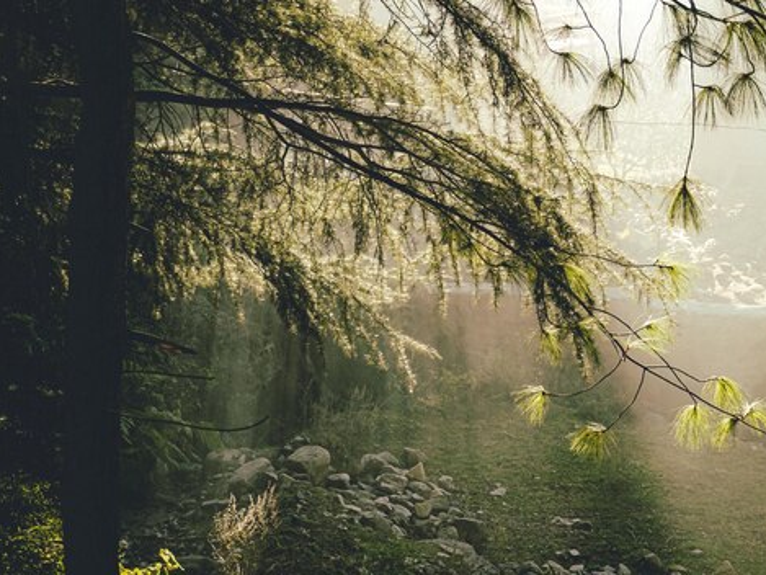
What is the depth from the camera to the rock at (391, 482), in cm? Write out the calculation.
Edges: (375, 482), (406, 486)
Real size parallel to the image plane ≈ 31.3 cm
Size in the image = √((406 - 375)² + (486 - 482)²) = 31 px
Focal length ≈ 710 px
Depth = focal length · real size / size in the image = 710 · 31.3 / 31 = 716.9 cm
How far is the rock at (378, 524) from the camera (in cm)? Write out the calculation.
Edges: (360, 517), (396, 533)
Real size parallel to the image plane ≈ 33.1 cm
Size in the image = √((396 - 360)² + (533 - 517)²) = 39 px
Depth = focal length · real size / size in the image = 710 · 33.1 / 39 = 602.6 cm
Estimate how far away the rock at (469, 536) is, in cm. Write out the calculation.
Edges: (452, 518), (486, 541)
Real size parallel to the image plane ≈ 37.3 cm
Size in the image = √((486 - 452)² + (541 - 518)²) = 41 px
Depth = focal length · real size / size in the image = 710 · 37.3 / 41 = 645.9 cm
